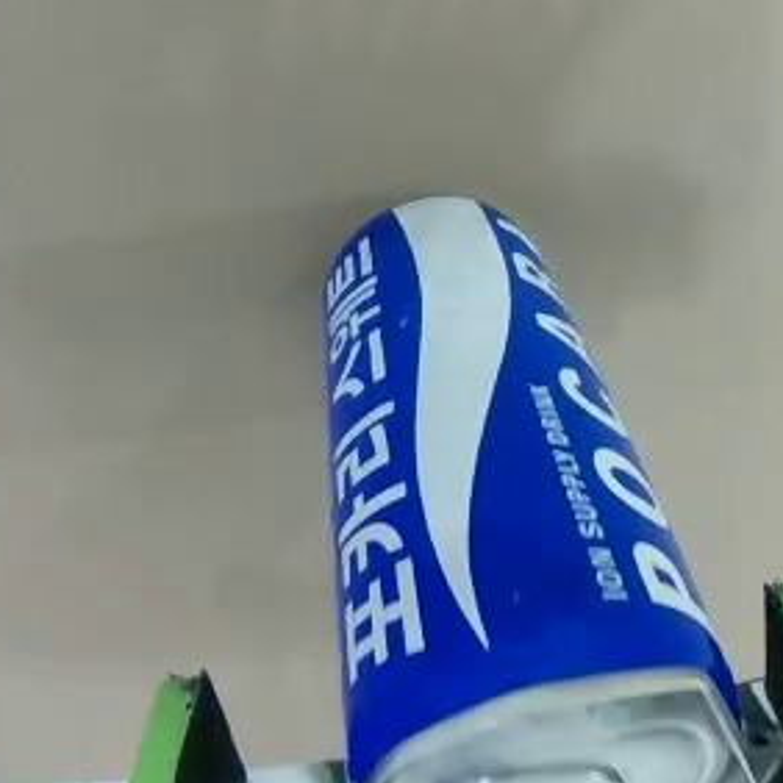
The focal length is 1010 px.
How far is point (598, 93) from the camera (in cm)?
21.2
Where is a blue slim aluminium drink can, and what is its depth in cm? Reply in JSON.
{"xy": [537, 673], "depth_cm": 10.7}
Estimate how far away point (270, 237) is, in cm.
21.6
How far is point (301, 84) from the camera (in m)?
0.201
